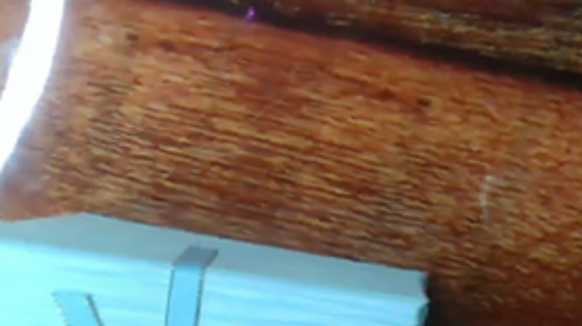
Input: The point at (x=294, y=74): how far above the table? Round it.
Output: 0.00 meters
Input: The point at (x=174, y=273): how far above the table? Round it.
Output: 0.09 meters
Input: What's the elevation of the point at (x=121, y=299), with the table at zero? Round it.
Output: 0.09 meters
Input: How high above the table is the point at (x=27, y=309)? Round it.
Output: 0.10 meters
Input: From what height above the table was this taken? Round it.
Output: 0.35 meters
